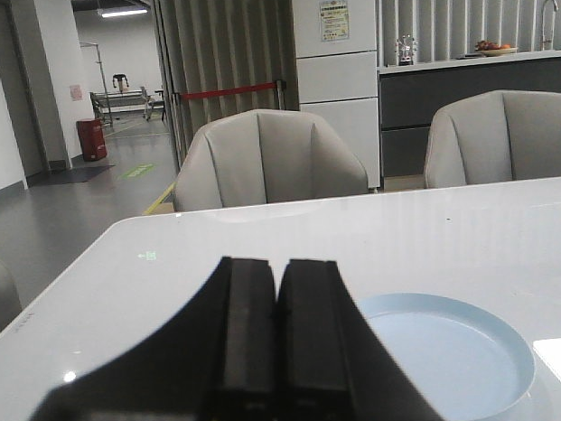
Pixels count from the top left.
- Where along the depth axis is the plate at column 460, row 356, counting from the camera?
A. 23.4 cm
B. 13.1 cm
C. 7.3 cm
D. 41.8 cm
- D
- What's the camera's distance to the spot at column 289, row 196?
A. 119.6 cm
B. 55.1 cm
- A
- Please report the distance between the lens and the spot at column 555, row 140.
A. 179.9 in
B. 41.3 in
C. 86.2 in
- B
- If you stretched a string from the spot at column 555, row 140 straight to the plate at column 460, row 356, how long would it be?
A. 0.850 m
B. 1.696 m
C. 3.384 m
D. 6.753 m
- A
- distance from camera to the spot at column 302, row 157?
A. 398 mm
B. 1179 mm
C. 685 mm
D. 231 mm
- B
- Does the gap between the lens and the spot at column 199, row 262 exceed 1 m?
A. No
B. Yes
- A
